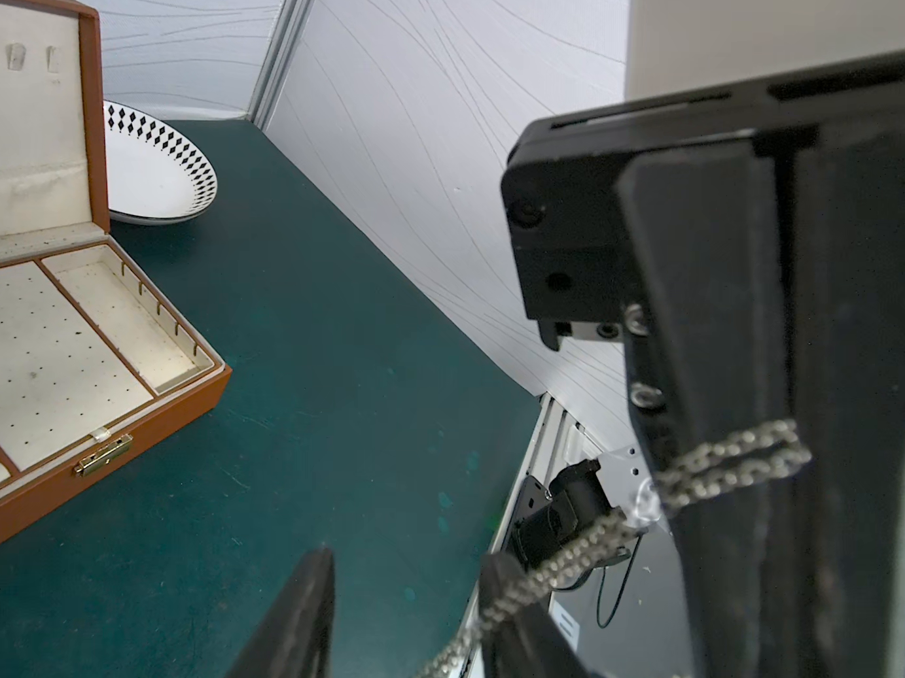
Does the box at (169, 416) sit on the left-hand side of the gripper in this picture? yes
What's the approach distance from the fingertips to the box at (169, 416)? The box at (169, 416) is 22.6 cm ahead.
